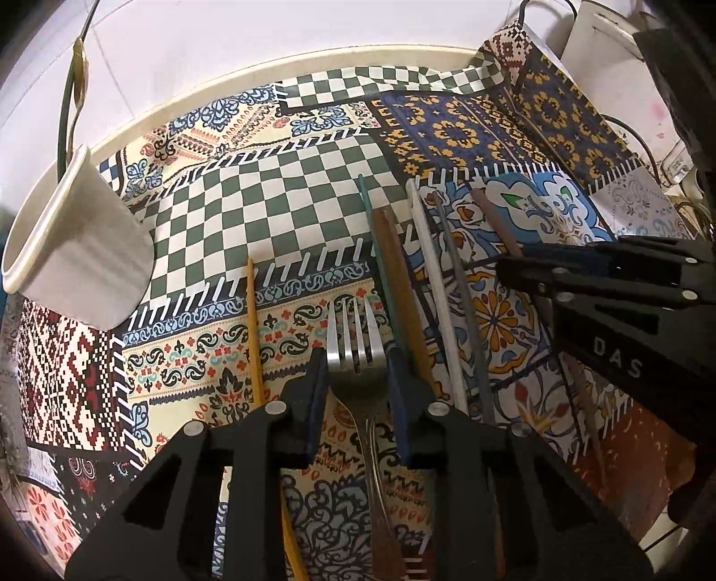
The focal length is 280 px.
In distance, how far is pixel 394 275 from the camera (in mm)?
140

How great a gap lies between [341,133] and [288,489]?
0.773 ft

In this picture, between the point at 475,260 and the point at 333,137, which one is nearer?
the point at 475,260

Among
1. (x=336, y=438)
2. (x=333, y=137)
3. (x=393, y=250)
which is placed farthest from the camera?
(x=333, y=137)

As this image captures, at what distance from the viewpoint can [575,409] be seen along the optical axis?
0.113m

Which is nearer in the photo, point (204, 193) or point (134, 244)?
point (134, 244)

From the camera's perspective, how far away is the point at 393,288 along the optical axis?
13.8 centimetres

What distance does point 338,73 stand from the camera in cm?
20.9

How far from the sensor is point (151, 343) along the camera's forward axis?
126mm

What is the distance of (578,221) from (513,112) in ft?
0.486

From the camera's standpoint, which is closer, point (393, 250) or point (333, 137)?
point (393, 250)

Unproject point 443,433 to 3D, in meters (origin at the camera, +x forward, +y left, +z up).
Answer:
(0.068, -0.024, -0.042)

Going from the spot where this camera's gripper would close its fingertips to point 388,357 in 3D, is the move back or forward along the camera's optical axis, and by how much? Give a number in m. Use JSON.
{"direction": "back", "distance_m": 0.020}

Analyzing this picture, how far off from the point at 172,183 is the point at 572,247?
27.7 centimetres

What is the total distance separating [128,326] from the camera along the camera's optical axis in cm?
12.9

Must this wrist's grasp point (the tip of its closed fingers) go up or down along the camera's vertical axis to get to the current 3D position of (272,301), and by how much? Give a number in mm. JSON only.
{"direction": "up", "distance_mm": 28}

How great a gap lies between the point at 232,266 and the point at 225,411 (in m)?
0.080

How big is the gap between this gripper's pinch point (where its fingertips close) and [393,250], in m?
0.060

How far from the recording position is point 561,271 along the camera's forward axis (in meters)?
0.097

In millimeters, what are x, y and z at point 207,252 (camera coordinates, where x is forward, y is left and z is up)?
(149, 92, 22)

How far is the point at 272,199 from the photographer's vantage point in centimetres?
16.4

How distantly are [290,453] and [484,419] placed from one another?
3.82 inches

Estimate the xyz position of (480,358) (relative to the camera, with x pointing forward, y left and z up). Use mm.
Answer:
(126, -61, -36)

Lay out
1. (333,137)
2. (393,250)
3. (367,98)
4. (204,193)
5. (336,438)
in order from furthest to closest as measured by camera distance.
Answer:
(367,98), (333,137), (204,193), (393,250), (336,438)

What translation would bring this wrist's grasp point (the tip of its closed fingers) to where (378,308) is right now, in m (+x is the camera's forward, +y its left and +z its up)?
(0.007, -0.010, 0.025)

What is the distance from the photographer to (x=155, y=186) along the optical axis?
175mm
